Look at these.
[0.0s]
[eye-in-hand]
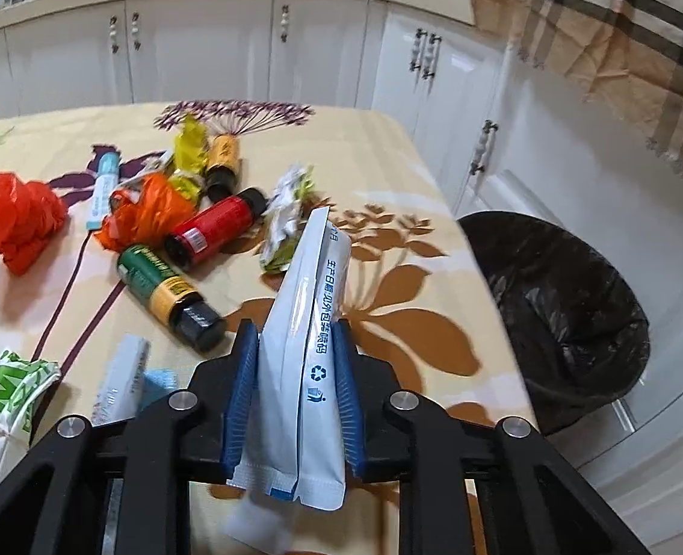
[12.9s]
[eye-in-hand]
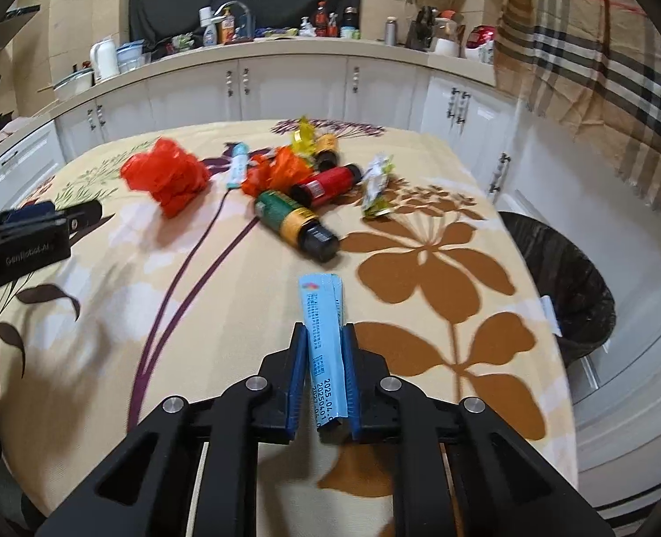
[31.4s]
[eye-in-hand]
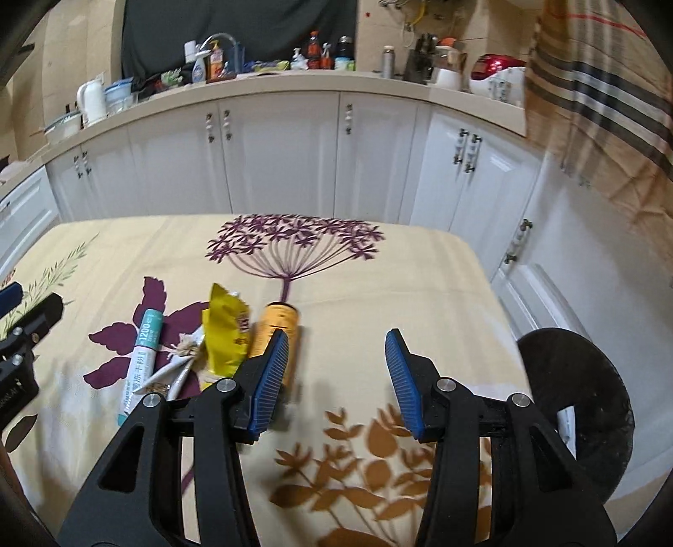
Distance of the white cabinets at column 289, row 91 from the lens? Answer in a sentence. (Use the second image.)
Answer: The white cabinets at column 289, row 91 are at a depth of 94.4 cm.
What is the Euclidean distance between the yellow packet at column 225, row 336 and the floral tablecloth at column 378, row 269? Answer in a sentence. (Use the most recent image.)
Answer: Between the yellow packet at column 225, row 336 and the floral tablecloth at column 378, row 269, the distance is 13.5 cm.
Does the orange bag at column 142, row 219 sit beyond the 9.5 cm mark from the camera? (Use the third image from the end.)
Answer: Yes.
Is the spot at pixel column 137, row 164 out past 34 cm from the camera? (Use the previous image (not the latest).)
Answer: No.
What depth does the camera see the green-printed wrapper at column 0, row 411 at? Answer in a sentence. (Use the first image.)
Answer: In camera coordinates, the green-printed wrapper at column 0, row 411 has a depth of 9.8 cm.
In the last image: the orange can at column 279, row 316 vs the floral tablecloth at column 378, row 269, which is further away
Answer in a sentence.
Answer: Of the orange can at column 279, row 316 and the floral tablecloth at column 378, row 269, the one farther from the camera is the floral tablecloth.
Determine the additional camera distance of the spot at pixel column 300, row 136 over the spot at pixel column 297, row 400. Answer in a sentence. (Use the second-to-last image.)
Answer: The spot at pixel column 300, row 136 is farther from the camera than the spot at pixel column 297, row 400 by 19.3 cm.
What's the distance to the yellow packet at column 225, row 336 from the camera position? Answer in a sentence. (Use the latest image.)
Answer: The depth at the yellow packet at column 225, row 336 is 13.8 cm.
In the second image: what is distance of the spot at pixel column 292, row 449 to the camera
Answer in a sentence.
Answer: The spot at pixel column 292, row 449 sits 9.6 cm from the camera.
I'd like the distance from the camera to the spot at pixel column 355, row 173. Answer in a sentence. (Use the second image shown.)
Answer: The depth at the spot at pixel column 355, row 173 is 23.2 cm.
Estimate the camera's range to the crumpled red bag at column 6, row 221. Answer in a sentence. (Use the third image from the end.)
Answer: The distance between the camera and the crumpled red bag at column 6, row 221 comes out to 13.9 cm.
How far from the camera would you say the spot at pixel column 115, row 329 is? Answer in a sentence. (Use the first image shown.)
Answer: The depth at the spot at pixel column 115, row 329 is 16.5 cm.
